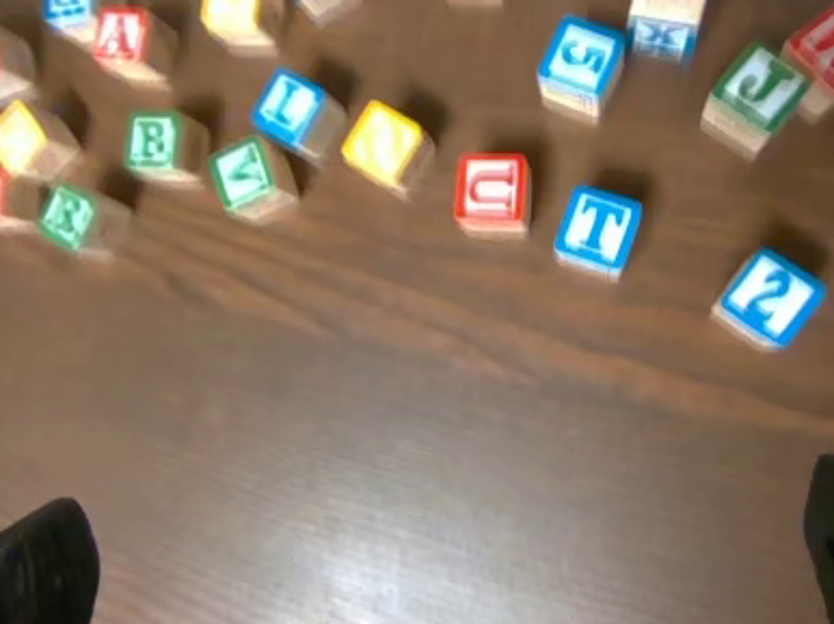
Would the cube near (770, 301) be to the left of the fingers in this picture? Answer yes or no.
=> No.
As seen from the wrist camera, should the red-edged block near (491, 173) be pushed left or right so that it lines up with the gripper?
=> left
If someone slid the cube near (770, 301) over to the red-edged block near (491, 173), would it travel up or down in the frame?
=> up
